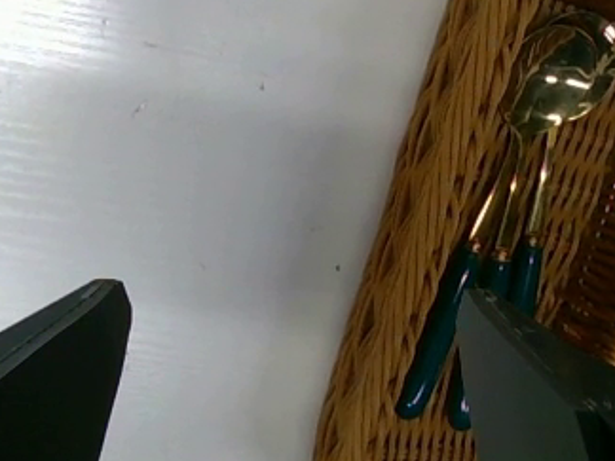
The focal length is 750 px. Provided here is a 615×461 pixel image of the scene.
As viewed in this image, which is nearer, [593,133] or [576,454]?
[576,454]

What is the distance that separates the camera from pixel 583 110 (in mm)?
309

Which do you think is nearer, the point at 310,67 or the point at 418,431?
the point at 310,67

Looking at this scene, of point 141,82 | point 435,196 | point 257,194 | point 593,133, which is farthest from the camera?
point 593,133

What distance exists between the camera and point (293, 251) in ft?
1.055

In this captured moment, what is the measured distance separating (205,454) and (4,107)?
0.567 ft

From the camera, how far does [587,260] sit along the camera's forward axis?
339mm

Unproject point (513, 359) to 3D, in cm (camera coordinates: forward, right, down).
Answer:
(10.8, 3.0, 1.9)

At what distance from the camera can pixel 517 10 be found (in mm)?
255

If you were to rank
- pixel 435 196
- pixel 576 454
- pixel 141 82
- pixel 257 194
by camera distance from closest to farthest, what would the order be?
pixel 576 454 < pixel 435 196 < pixel 141 82 < pixel 257 194

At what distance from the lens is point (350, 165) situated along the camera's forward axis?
31.7cm

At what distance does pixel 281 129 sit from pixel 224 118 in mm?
24

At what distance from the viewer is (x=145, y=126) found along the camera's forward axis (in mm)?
294

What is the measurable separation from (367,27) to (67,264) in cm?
15.5

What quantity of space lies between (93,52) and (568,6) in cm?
19.4

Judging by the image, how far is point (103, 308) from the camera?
0.138 m

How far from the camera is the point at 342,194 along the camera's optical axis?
31.9cm

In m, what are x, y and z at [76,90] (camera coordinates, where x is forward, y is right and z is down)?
(0.284, -0.088, -0.054)

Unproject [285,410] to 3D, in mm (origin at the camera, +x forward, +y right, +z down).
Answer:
(342, -10, 82)

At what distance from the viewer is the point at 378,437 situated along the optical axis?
289 mm

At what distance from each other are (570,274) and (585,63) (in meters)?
0.104

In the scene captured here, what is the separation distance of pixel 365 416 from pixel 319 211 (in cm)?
8.8

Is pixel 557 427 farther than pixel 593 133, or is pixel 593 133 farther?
pixel 593 133
